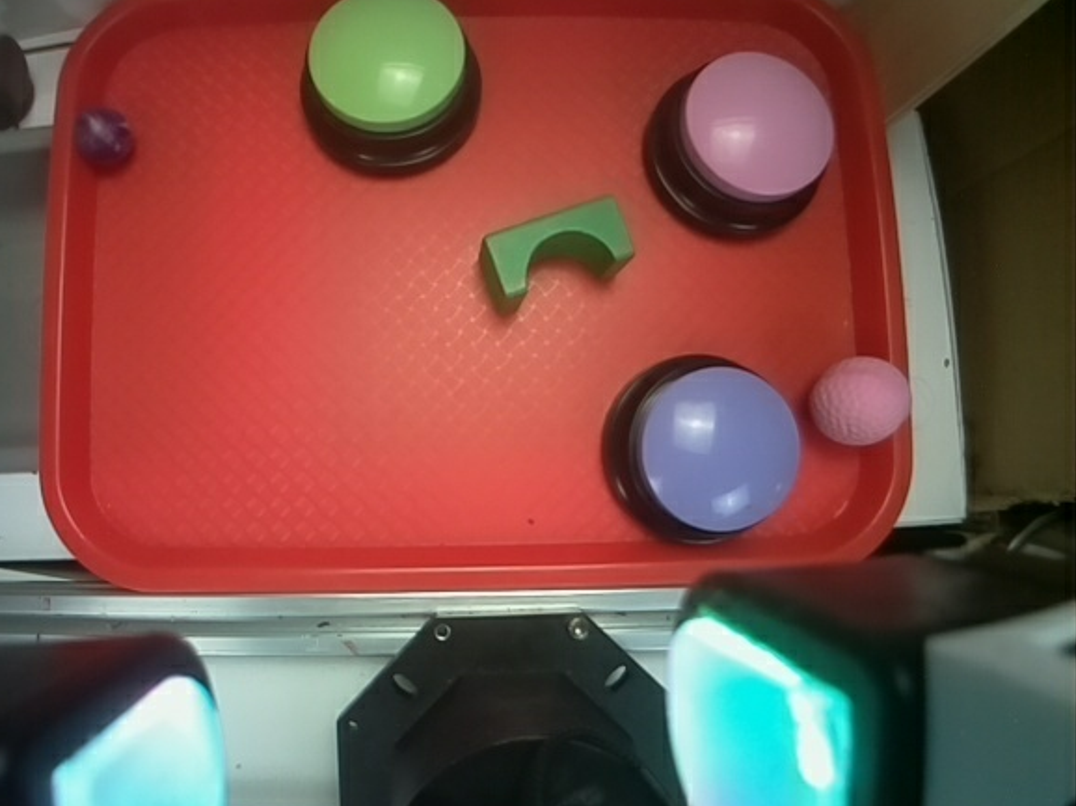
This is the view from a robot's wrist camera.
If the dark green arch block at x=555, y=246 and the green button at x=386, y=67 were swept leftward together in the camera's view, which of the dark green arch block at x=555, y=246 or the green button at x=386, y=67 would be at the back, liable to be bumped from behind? the dark green arch block
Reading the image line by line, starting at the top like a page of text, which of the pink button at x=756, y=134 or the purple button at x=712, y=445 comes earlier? the pink button
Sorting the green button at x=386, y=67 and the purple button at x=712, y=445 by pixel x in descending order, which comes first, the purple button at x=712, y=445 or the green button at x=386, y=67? the purple button
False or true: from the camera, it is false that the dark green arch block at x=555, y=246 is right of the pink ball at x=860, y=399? true
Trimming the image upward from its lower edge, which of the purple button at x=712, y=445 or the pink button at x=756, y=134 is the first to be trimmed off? the purple button
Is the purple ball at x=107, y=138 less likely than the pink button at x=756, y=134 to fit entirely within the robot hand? no
